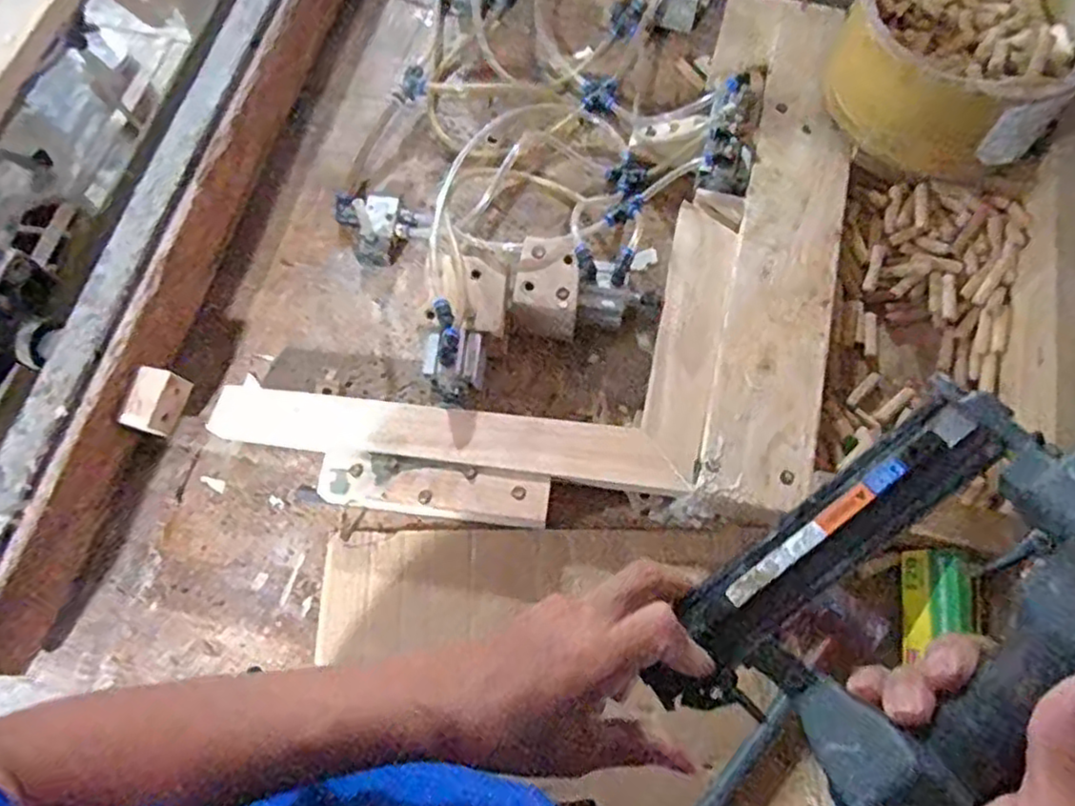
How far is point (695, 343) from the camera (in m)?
0.68
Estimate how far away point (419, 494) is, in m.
0.63
